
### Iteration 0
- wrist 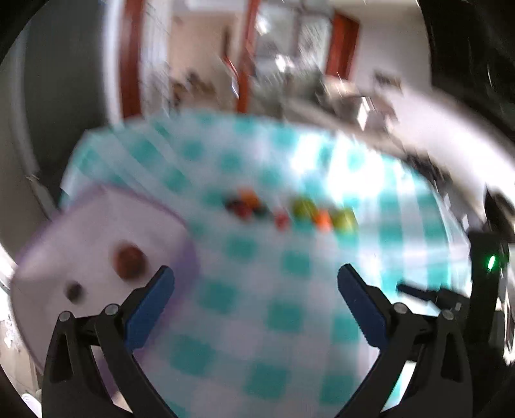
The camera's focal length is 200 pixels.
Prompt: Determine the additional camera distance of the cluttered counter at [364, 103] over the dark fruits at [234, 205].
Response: 27.9 cm


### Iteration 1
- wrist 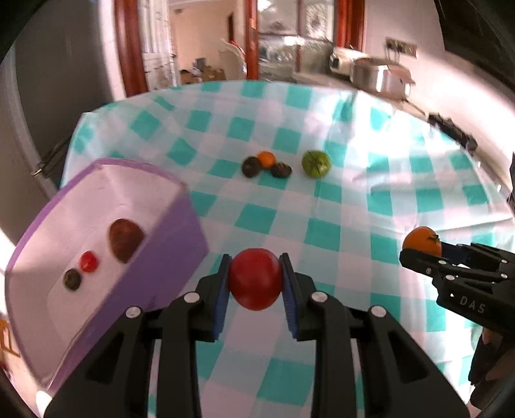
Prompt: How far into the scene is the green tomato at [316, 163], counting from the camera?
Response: 36.5 cm

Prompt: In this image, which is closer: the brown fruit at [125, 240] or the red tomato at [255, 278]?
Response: the red tomato

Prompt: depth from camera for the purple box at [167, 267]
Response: 19.4 cm

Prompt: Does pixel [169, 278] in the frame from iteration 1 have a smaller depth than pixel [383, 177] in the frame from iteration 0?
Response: yes

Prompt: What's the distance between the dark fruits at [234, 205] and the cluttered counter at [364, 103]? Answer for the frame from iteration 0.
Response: 83.1 cm


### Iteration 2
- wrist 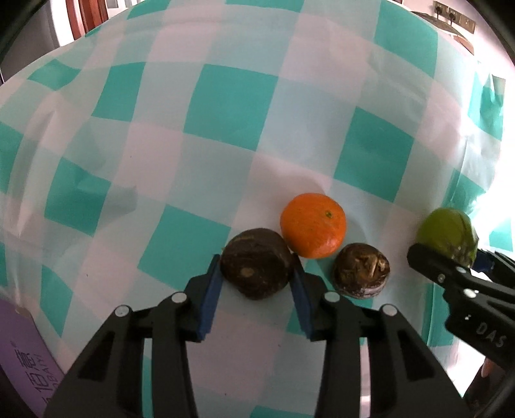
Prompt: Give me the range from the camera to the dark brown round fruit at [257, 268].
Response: 9.9 cm

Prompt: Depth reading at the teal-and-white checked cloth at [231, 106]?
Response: 10.1 cm


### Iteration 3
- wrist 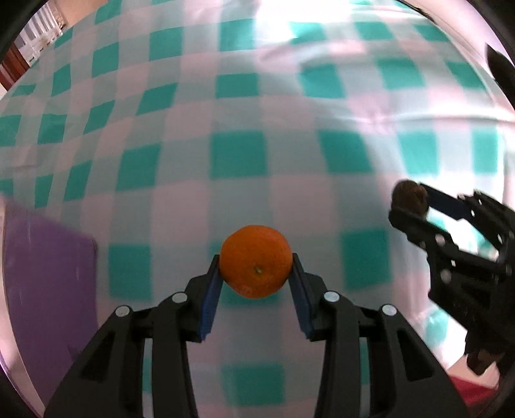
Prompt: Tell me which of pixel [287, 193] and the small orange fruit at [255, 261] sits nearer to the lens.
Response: the small orange fruit at [255, 261]

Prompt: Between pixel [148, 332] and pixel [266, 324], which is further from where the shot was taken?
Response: pixel [266, 324]

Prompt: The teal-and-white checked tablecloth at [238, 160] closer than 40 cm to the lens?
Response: yes

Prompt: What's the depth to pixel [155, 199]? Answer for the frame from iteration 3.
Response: 23.3 cm

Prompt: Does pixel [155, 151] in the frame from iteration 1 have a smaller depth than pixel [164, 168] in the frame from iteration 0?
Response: yes


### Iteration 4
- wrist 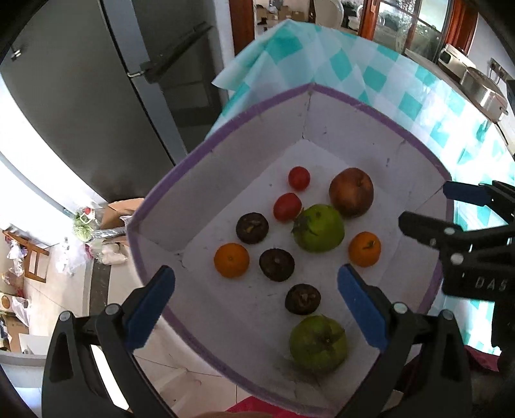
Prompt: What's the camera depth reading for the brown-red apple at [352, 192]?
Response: 22.4 cm

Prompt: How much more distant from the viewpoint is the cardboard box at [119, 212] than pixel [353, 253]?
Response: 63.5 cm

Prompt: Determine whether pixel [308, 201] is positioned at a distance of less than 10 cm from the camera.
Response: no

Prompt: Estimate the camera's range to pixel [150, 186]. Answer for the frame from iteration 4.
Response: 75.2 cm

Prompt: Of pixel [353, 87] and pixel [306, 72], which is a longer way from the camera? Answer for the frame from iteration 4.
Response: pixel [353, 87]

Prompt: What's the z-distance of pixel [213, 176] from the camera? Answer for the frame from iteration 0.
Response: 51.7 cm

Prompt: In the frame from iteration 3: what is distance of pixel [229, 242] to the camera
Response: 10.3 cm

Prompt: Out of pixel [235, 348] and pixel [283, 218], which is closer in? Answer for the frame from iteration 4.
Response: pixel [235, 348]

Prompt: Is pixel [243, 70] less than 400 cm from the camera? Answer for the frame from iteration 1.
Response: yes

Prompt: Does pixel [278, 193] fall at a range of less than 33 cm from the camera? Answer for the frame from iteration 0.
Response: no

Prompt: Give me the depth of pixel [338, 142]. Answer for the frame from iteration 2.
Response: 10.2 cm

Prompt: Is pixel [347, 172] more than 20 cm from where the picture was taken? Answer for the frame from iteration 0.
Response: yes

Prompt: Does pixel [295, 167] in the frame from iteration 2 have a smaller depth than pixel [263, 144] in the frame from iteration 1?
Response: yes

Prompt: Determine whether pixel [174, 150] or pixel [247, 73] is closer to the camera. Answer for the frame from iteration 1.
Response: pixel [174, 150]

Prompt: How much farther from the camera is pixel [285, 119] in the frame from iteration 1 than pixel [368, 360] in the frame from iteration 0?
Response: 17.5 cm

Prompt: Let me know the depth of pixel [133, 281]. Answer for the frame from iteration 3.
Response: 20.3 cm

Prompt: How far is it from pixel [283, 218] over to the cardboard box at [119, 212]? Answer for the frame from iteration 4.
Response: 96.0 cm

